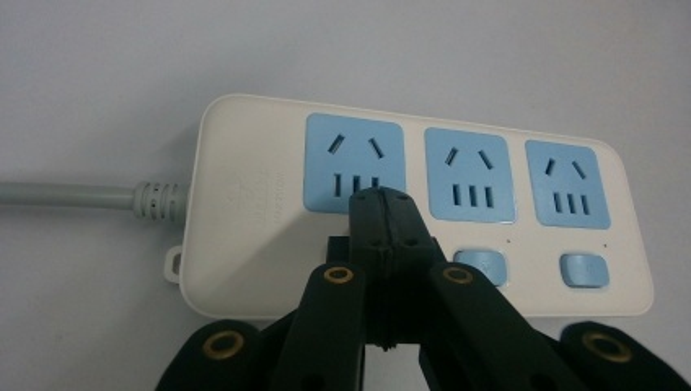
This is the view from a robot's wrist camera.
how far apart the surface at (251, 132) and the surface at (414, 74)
Around 95 mm.
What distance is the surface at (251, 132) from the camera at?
115 mm from the camera.
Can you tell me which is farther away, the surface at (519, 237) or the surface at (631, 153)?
The surface at (631, 153), I'd say.
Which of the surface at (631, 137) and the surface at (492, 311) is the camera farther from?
I'd go with the surface at (631, 137).
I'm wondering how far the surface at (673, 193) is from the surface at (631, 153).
Around 30 mm, point to point.
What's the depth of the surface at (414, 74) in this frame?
About 172 mm.
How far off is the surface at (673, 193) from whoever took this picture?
That's 189 mm.
